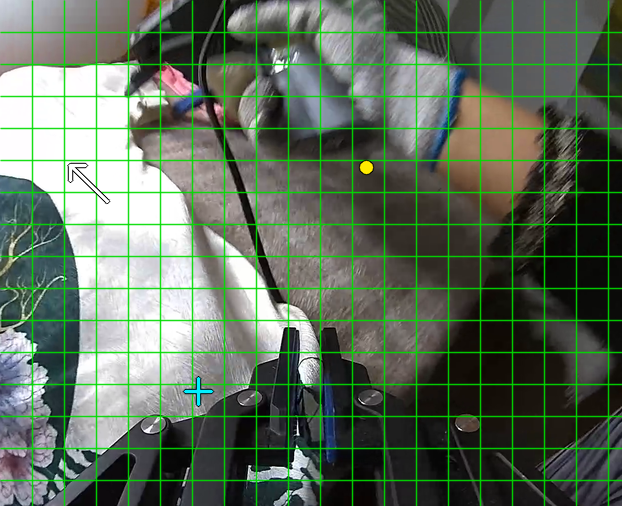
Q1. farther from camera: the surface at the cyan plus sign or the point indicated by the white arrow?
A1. point indicated by the white arrow

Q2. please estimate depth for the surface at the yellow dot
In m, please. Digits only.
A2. 0.338

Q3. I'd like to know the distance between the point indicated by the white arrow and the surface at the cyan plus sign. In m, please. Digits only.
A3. 0.187

